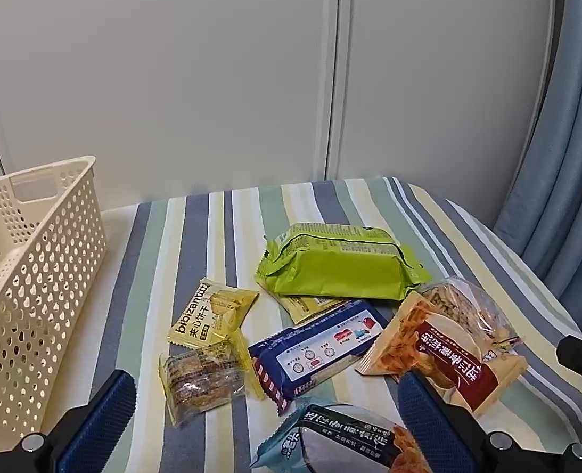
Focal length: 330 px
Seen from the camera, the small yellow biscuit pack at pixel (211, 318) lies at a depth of 25.0 centimeters.
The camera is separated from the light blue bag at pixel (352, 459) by 13.5 centimeters.
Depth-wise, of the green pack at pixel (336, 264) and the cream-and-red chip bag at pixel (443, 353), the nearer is the cream-and-red chip bag.
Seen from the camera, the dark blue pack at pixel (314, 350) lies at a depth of 22.2 centimeters.
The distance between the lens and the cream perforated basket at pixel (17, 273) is 15.5 centimeters.
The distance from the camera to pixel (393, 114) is 42.9 centimeters.
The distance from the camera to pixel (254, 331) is 25.7 centimeters.
